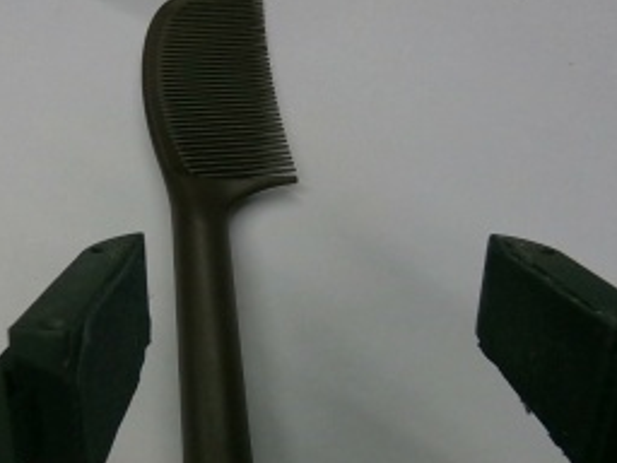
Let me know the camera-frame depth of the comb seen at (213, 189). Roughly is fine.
18 cm
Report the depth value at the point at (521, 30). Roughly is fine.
23 cm
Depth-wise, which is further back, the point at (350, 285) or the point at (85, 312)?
the point at (350, 285)
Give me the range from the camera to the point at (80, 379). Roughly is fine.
7 cm
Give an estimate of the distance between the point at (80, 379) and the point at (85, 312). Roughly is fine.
1 cm
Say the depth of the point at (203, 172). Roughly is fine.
19 cm
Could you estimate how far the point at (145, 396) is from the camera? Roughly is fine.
16 cm
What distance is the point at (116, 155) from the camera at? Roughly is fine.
20 cm
